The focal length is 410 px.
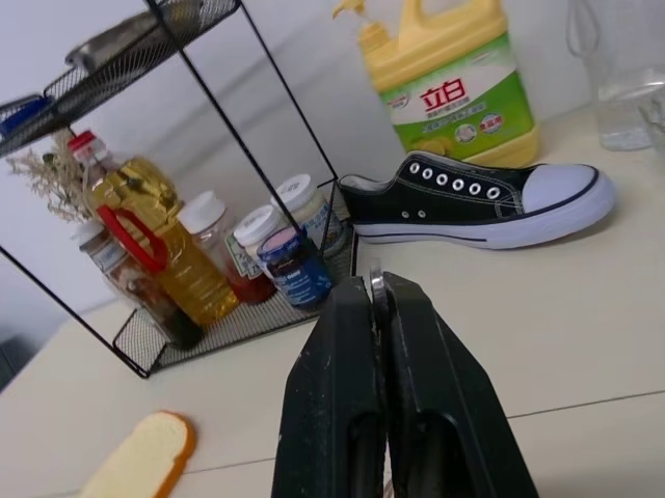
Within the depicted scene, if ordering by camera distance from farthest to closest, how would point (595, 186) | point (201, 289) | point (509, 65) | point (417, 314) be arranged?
1. point (201, 289)
2. point (509, 65)
3. point (595, 186)
4. point (417, 314)

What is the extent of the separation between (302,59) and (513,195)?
0.322 metres

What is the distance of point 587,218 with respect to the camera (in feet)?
1.078

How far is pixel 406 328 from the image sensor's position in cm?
7.4

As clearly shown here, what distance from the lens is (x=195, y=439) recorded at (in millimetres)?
385

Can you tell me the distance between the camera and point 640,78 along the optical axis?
38.6 cm

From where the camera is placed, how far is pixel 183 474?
14.02 inches

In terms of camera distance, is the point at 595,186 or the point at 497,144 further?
the point at 497,144

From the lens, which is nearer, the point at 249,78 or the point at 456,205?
the point at 456,205

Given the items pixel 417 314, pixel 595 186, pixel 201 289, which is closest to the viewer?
pixel 417 314

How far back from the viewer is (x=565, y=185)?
33.6 centimetres

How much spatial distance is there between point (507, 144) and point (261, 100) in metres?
0.318

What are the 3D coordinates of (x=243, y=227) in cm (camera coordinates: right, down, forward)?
(-9.4, -2.5, 47.3)

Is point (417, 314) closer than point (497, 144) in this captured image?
Yes

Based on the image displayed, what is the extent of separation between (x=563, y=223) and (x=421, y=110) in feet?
0.640

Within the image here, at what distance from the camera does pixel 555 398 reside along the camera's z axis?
9.93 inches

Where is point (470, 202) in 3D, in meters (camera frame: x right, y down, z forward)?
(0.135, -0.043, 0.384)

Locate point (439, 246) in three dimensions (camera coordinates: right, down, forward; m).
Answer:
(0.120, -0.003, 0.436)

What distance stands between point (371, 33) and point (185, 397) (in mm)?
440

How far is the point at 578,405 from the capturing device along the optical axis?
0.243 m

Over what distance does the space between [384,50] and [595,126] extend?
257mm

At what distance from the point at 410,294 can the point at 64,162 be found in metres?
0.586

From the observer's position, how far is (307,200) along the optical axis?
18.57 inches
